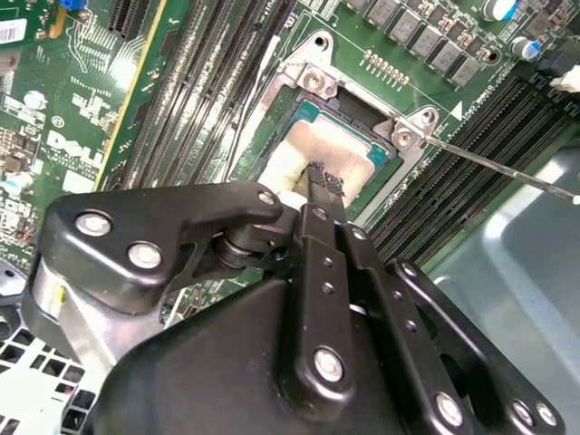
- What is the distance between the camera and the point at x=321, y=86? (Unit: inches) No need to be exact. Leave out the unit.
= 6
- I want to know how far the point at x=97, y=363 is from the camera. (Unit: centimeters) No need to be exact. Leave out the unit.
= 6
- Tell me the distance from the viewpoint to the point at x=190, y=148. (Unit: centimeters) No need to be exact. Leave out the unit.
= 16
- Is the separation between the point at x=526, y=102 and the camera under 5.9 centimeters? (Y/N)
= N.
